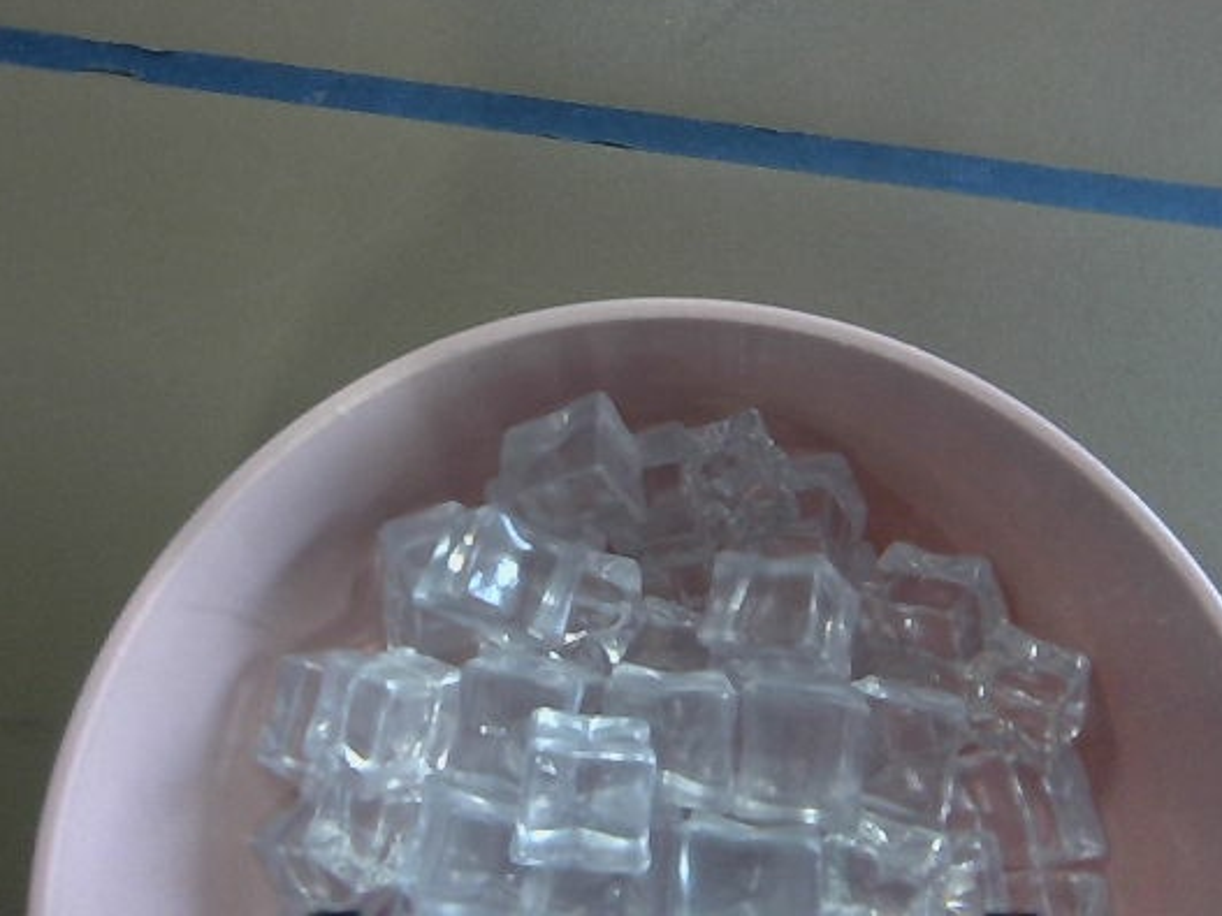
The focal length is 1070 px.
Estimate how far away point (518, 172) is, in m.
0.276
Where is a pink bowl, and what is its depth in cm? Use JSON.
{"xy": [158, 798], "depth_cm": 19.4}
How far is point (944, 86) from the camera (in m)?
0.273
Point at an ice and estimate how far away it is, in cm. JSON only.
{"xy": [590, 764], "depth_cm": 19.5}
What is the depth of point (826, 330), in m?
0.170
